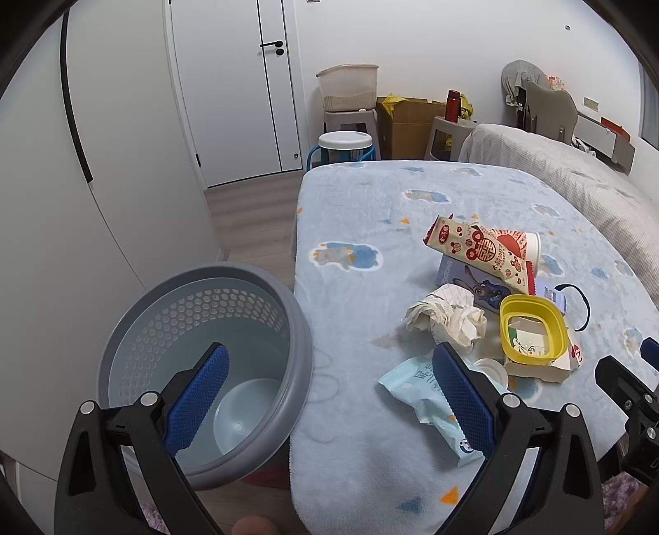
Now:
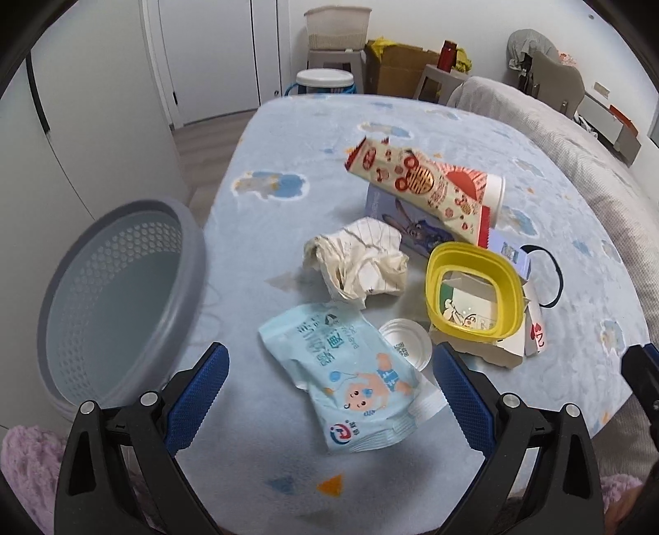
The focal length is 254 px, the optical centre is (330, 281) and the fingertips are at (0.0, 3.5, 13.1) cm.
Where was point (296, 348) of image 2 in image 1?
[422, 390]
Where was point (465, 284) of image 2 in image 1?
[523, 325]
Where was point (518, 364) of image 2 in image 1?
[565, 378]
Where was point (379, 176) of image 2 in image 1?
[453, 248]
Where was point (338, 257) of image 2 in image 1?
[443, 318]
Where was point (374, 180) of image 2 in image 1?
[448, 251]
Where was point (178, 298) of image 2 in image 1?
[296, 364]
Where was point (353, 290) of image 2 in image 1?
[460, 341]
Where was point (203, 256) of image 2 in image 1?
[306, 324]
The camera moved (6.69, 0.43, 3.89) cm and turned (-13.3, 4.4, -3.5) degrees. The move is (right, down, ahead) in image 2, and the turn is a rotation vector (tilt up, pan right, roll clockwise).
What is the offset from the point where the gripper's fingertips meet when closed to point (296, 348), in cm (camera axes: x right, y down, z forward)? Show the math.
Same point in image 1: (422, 390)
Lens distortion: too large to triangulate
Estimated depth ≈ 14.1 cm
Right of the camera ≈ -2.0 cm
Down from the camera ≈ 3.9 cm
Offset = (right, down, depth) − fingertips = (-2.0, 3.9, 14.1) − (0.0, 3.5, 13.1) = (-2.0, 0.4, 1.0) cm
Is that point where the fingertips would close? maybe
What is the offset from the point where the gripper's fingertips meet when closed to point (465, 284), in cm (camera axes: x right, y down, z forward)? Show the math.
Same point in image 1: (523, 325)
Lens distortion: too large to triangulate
Estimated depth ≈ 16.4 cm
Right of the camera ≈ 9.7 cm
Down from the camera ≈ 0.2 cm
Offset = (right, down, depth) − fingertips = (9.7, 0.2, 16.4) − (0.0, 3.5, 13.1) = (9.7, -3.3, 3.3) cm
Is that point where the fingertips would close? no
